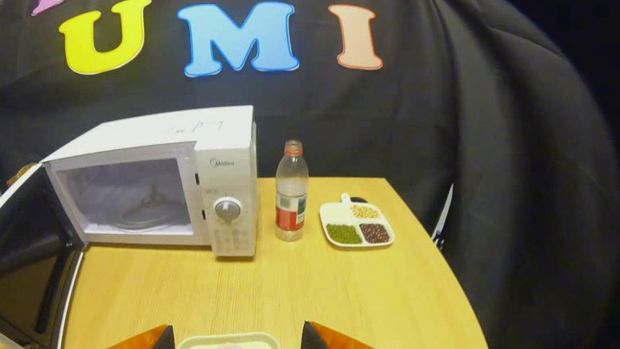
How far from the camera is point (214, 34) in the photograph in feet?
1.926

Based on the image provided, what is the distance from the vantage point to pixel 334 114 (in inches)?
29.62

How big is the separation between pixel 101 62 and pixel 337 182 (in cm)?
82.5

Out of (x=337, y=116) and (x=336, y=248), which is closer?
(x=336, y=248)

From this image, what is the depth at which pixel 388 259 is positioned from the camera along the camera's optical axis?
0.481m

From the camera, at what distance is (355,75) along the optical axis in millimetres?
723

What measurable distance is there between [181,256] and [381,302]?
396 millimetres

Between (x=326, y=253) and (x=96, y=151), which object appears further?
(x=326, y=253)

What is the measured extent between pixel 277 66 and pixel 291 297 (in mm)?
644

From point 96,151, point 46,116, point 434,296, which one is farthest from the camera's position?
point 46,116

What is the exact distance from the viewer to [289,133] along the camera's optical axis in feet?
2.452

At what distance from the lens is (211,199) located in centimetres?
37.2

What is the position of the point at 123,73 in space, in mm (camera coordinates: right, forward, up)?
(-492, 548, 372)

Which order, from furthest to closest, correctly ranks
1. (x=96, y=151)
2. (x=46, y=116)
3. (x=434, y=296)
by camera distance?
(x=46, y=116) → (x=434, y=296) → (x=96, y=151)

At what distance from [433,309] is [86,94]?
1064mm

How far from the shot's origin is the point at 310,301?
377mm

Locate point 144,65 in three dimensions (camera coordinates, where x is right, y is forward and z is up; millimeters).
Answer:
(-424, 560, 385)

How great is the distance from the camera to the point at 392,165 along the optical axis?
33.88 inches

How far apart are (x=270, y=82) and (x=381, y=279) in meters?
0.611

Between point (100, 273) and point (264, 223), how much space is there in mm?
385

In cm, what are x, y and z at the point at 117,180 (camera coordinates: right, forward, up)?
(-49.8, 54.0, 0.4)

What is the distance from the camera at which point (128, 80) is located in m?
0.561

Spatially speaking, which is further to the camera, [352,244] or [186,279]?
[352,244]
